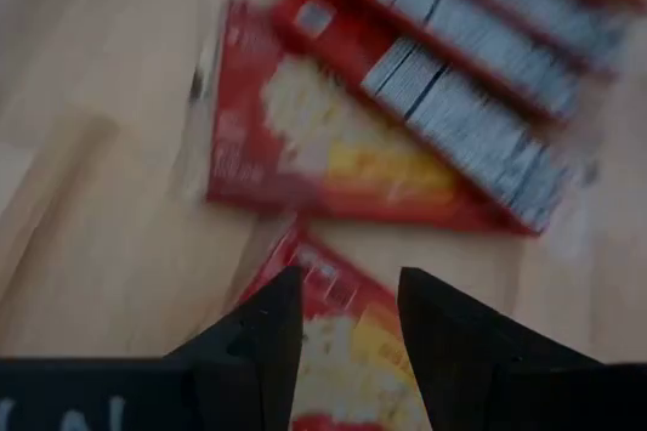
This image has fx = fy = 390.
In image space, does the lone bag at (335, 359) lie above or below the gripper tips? Below
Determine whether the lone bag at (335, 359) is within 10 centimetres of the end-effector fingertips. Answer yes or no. Yes
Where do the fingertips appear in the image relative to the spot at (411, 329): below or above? Above
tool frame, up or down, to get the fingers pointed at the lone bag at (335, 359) Down
